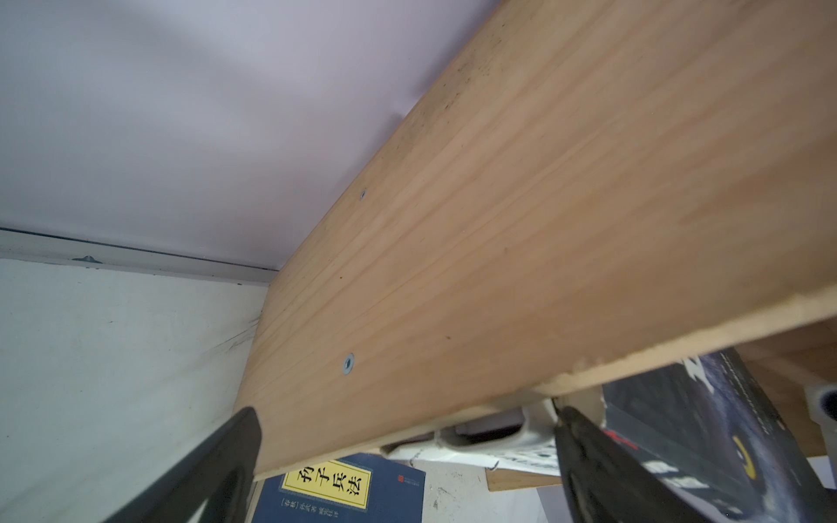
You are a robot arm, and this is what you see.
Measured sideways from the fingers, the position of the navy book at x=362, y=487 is 2 inches to the left.
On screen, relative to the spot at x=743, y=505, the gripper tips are higher.
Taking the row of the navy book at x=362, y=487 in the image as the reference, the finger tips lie above it.
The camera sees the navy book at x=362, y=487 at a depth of 12 inches.
